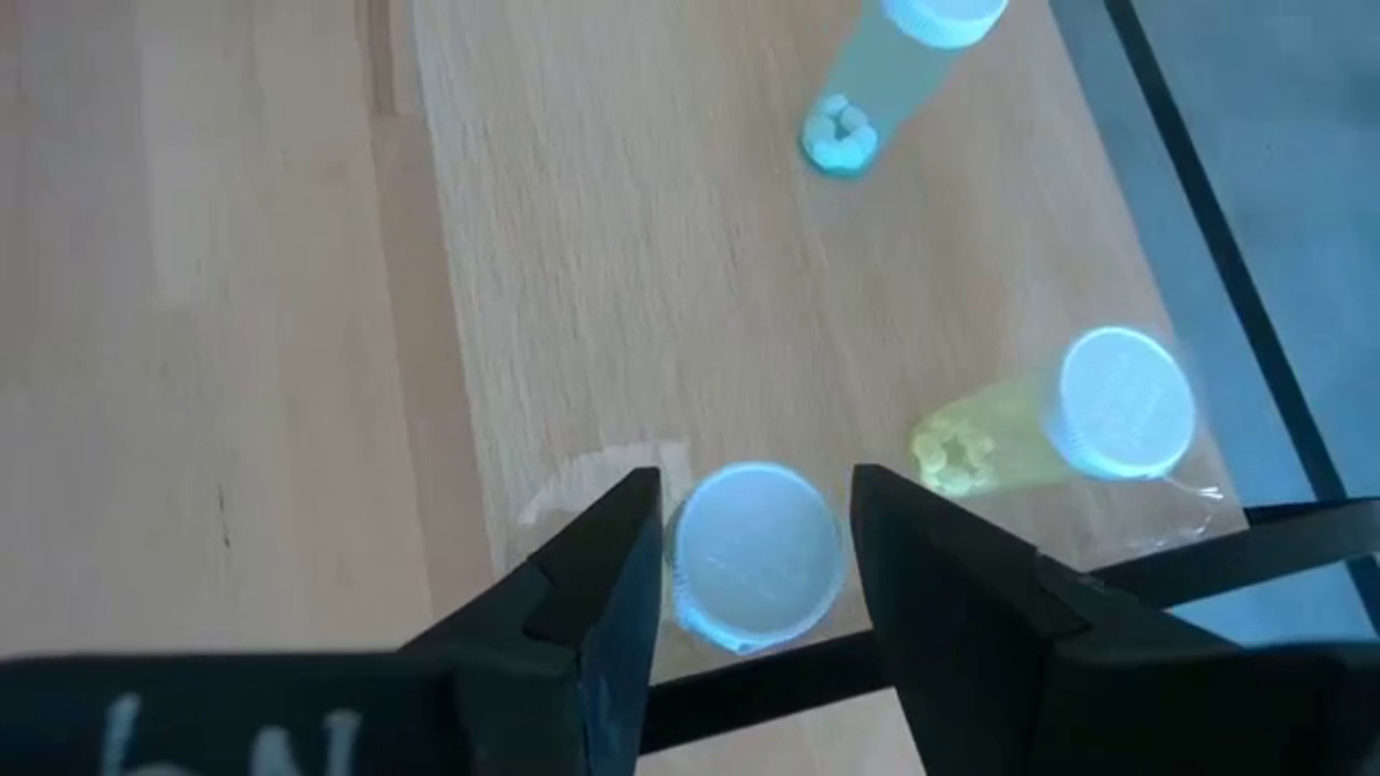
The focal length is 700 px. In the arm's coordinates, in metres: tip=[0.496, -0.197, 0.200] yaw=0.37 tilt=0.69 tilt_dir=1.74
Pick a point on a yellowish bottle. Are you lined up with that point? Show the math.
Yellowish bottle: pixel (753, 552)
Where the gripper would land if lowered vertically: (756, 501)
Gap right in the image ≈ -0.002 m
Gap up in the image ≈ -0.009 m
Image right, in the arm's axes = (cos(yaw), sin(yaw)) = (cos(0.37), sin(0.37)) = (0.932, 0.362)
Image up, in the arm's axes = (-sin(yaw), cos(yaw)) = (-0.362, 0.932)
Move = gap right · image right + gap up · image up = -0.002 · (0.932, 0.362) + (-0.009) · (-0.362, 0.932) = (0.001, -0.009) m
Target = tip + move = (0.496, -0.197) + (0.001, -0.009) = (0.497, -0.206) m
Length of the move = √(0.001² + (-0.009)²) = 0.009 m
Lined up (within 0.02 m)? 0.009 < 0.02, so yes
